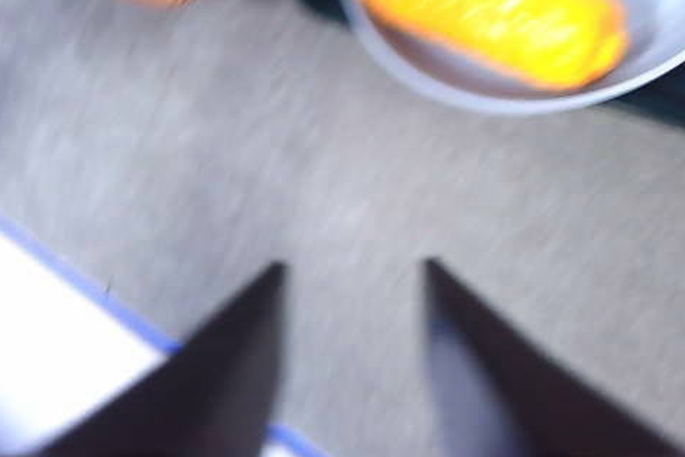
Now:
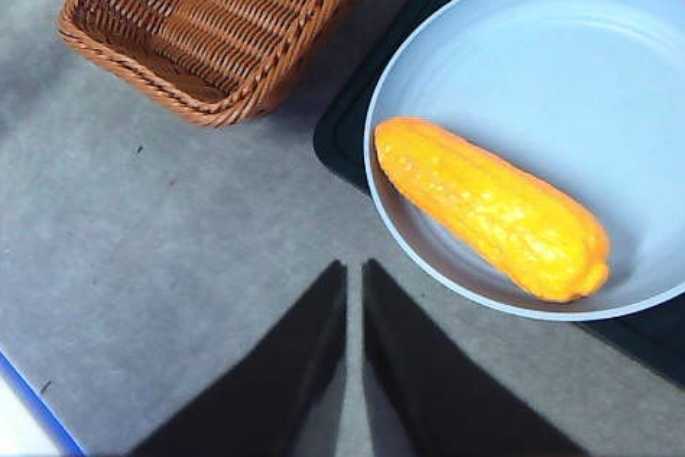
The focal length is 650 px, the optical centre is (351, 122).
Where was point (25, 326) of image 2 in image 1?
[76, 240]
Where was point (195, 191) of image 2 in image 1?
[196, 74]
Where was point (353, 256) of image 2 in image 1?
[366, 99]
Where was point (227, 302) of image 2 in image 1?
[252, 173]
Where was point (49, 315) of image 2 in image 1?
[95, 225]
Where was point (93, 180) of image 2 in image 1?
[97, 89]
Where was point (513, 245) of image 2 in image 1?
[517, 36]
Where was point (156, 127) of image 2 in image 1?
[142, 21]
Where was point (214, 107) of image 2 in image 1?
out of view
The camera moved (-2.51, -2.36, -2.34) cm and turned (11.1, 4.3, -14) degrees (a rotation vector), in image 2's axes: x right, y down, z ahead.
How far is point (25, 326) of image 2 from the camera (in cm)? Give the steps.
In image 1: (76, 240)
Lens distortion: small
Corrected for the turn = (76, 240) rotated by (-11.1, -4.3, 14) degrees = (-36, 298)
Parallax in x = -36 − 25 = -61 px
Pixels from centre = -36 − 351 = -387 px
Depth = (focal length × move right − pixels from centre × move ahead) / parallax = (650 × (-2.51) − (-387) × (-2.34)) / (-61) = (-1631.5 − 905.58) / (-61) = -2537.08 / (-61) = 41.6 cm
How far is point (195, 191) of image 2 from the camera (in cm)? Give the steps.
In image 1: (196, 74)
Lens distortion: small
Corrected for the turn = (196, 74) rotated by (-11.1, -4.3, 14) degrees = (145, 156)
Parallax in x = 145 − 195 = -50 px
Pixels from centre = 145 − 351 = -206 px
Depth = (focal length × move right − pixels from centre × move ahead) / parallax = (650 × (-2.51) − (-206) × (-2.34)) / (-50) = (-1631.5 − 482.04) / (-50) = -2113.54 / (-50) = 42.3 cm
